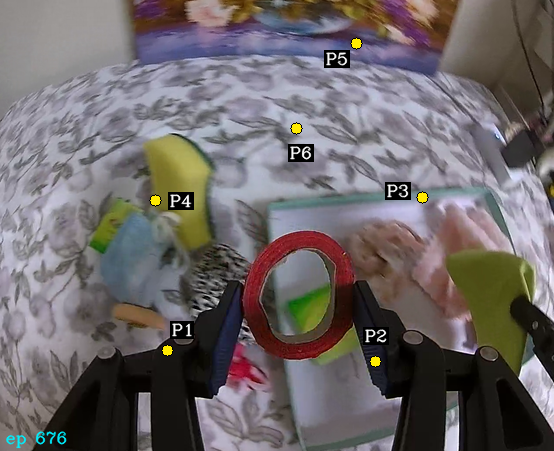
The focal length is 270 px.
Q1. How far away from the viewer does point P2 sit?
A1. 7.6 centimeters

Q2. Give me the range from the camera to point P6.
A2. 33.4 centimeters

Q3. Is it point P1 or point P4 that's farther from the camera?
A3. point P4

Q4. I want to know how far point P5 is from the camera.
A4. 38.2 centimeters

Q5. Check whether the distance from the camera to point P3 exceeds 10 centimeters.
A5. yes

